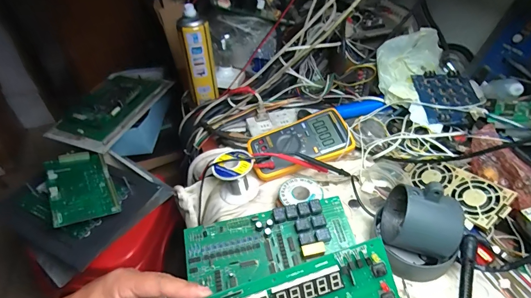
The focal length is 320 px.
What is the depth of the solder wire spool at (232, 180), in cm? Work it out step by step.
Edges: (226, 151), (245, 203)
Actual span across the line of sight: about 9.0 cm
Apparent span = sqrt((245 - 226)^2 + (203 - 151)^2) = 55 px
Distance from the camera = focal length * actual span / apparent span = 320 * 9.0 / 55 = 52.4 cm
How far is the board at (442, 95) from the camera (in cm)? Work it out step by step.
Edges: (419, 99), (479, 99)
Actual span across the line of sight: about 11.0 cm
Apparent span = 479 - 419 = 60 px
Distance from the camera = focal length * actual span / apparent span = 320 * 11.0 / 60 = 58.7 cm
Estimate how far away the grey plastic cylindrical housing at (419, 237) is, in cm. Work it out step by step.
Edges: (430, 181), (430, 281)
Actual span across the line of sight: about 12.7 cm
Apparent span = 281 - 181 = 100 px
Distance from the camera = focal length * actual span / apparent span = 320 * 12.7 / 100 = 40.6 cm
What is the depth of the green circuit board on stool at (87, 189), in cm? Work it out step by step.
Edges: (48, 200), (114, 183)
Actual span across the line of sight: about 14.5 cm
Apparent span = sqrt((114 - 48)^2 + (200 - 183)^2) = 68 px
Distance from the camera = focal length * actual span / apparent span = 320 * 14.5 / 68 = 68.2 cm
